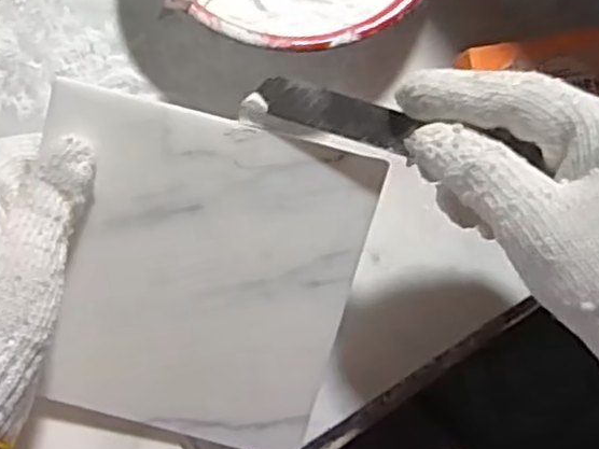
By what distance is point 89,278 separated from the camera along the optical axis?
1.059 ft

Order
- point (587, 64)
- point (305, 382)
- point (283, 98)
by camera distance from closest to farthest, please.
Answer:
point (283, 98), point (305, 382), point (587, 64)

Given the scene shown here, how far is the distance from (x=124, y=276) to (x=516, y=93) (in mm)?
183

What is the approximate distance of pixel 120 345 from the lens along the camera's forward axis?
1.089ft

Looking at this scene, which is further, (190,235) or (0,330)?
(190,235)

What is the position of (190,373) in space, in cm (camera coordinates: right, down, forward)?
(-5.3, 7.0, 34.1)

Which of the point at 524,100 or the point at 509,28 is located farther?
the point at 509,28

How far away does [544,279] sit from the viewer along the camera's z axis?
0.926 ft

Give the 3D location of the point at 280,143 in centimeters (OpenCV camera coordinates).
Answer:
(-0.9, -3.6, 31.8)

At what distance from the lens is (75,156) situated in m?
0.296

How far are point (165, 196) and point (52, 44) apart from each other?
0.147 meters

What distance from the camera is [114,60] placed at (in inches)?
15.76

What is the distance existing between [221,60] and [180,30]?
31 mm

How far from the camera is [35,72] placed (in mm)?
393

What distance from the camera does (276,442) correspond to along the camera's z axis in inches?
14.01

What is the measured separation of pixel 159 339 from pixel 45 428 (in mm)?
74

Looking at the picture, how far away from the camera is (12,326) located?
27.2 centimetres

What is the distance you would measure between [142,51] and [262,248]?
0.501 feet

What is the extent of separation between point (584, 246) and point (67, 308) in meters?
0.217

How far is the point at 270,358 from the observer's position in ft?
1.131

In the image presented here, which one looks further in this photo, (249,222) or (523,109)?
(249,222)

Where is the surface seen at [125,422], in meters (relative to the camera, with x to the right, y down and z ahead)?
(-0.085, 0.096, 0.345)

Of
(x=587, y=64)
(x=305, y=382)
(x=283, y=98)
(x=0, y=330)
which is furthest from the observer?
(x=587, y=64)
